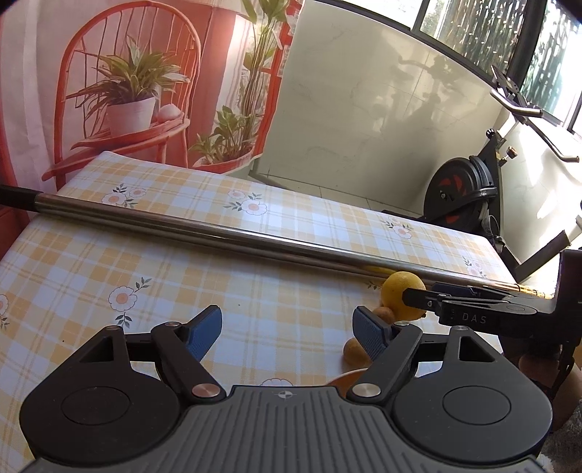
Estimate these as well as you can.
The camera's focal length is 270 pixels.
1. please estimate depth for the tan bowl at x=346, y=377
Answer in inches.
8.3 in
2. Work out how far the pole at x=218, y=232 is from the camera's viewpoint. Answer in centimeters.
30.9 cm
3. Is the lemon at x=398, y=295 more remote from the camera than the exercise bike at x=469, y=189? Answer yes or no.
No
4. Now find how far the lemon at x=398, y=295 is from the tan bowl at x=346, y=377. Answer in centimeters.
12.2 cm
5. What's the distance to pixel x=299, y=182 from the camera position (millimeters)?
1477 mm
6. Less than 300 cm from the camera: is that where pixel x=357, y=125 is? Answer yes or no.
Yes
